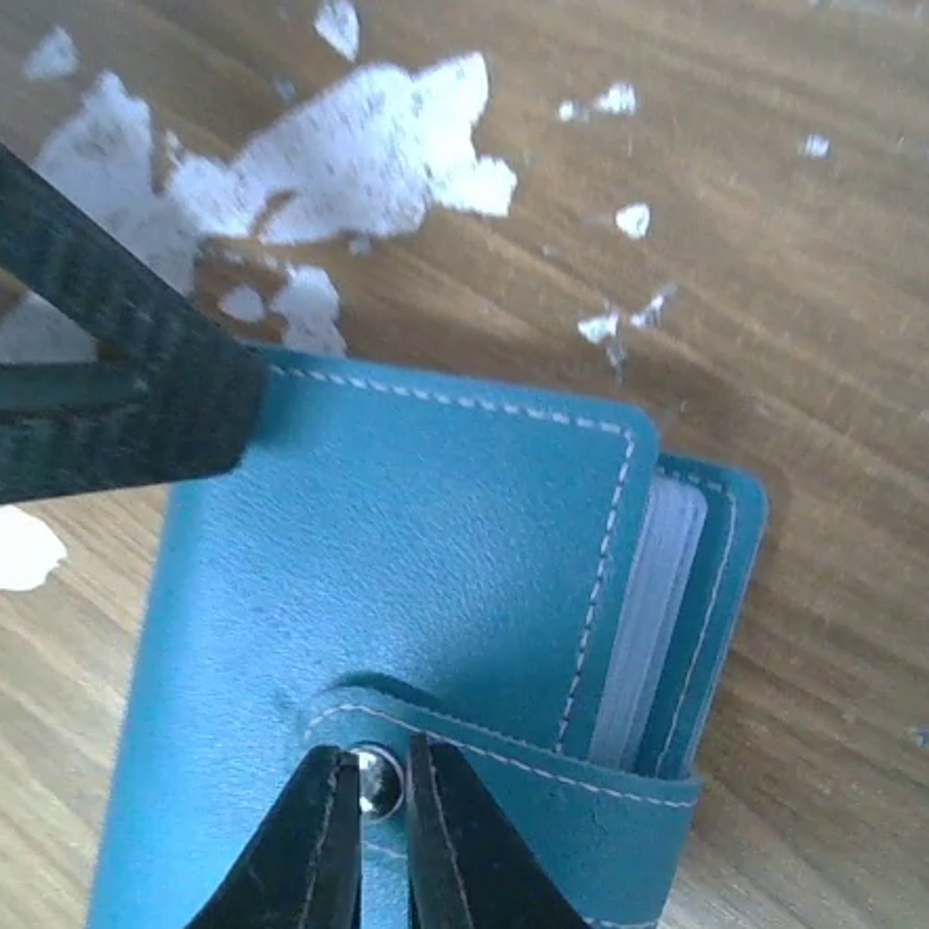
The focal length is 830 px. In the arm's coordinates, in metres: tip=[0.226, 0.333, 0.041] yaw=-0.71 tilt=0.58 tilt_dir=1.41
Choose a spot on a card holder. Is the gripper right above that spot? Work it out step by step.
Card holder: at (406, 566)
Going straight down, the gripper lands at: (387, 787)
Offset right in the picture ≈ 0.000 m
Offset up in the picture ≈ 0.026 m
Picture right, in the arm's axes = (cos(yaw), sin(yaw)) = (cos(-0.71), sin(-0.71)) = (0.758, -0.652)
Picture up, in the arm's axes = (-sin(yaw), cos(yaw)) = (0.652, 0.758)
Move = offset right · picture right + offset up · picture up = 0.000 · (0.758, -0.652) + 0.026 · (0.652, 0.758) = (0.017, 0.020) m
Goal = tip + move = (0.226, 0.333) + (0.017, 0.020) = (0.243, 0.353) m
Length of the move = √(0.017² + 0.020²) = 0.026 m
Lined up (within 0.02 m)? 0.026 ≥ 0.02, so no
